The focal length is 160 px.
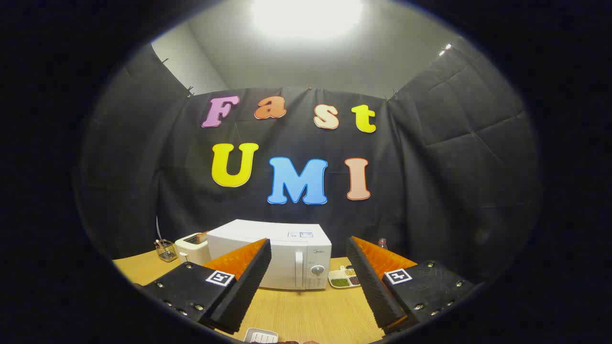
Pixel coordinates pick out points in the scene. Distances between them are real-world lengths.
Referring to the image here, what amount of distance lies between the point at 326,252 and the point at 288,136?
2.569 ft

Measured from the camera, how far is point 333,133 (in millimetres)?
960

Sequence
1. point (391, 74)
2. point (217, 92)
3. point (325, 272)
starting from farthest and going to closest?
point (391, 74)
point (217, 92)
point (325, 272)

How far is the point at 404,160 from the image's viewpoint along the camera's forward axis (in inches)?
33.81

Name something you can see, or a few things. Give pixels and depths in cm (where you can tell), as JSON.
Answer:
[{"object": "toaster", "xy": [192, 248], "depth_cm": 37.4}, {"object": "food tray", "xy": [345, 278], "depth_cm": 46.4}, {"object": "bright ceiling light", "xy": [306, 14]}, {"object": "wooden table", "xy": [306, 313]}, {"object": "microwave", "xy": [276, 255], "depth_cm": 38.1}]

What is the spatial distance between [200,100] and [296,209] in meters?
1.255

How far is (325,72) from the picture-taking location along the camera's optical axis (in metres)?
1.597

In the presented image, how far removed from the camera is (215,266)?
0.082 m

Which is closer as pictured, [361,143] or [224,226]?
[224,226]

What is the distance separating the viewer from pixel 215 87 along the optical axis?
1518 millimetres

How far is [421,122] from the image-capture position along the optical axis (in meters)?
0.701

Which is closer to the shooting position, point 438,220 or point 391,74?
point 438,220

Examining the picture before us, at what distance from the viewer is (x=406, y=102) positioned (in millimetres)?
806

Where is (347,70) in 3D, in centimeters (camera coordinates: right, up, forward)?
(48.8, 161.1, 153.8)

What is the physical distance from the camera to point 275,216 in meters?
0.845

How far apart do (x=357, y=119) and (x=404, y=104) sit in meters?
0.384

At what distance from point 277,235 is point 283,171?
50.2 centimetres

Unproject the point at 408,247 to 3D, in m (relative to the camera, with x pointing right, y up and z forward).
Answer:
(0.577, -0.469, 0.701)
